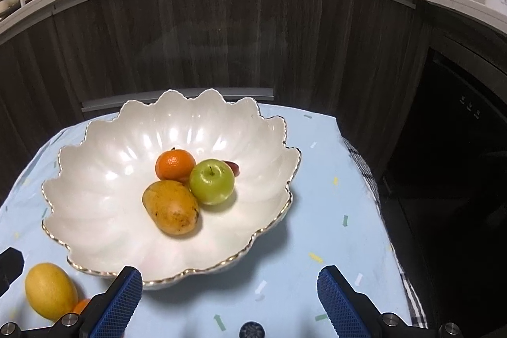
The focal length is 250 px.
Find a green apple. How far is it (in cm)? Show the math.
Position in the image: (210, 182)
Edges: (202, 161), (222, 202)
Apparent span = sqrt((222 - 202)^2 + (202 - 161)^2) = 46 px
Actual span ≈ 4.7 cm
Depth = focal length * actual span / apparent span = 250 * 4.7 / 46 = 25.5 cm
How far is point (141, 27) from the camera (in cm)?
46.0
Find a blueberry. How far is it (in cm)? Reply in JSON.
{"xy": [250, 334], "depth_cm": 17.6}
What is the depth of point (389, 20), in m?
0.38
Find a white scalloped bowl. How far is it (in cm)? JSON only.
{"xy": [98, 217], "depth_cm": 25.8}
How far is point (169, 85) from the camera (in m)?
0.59
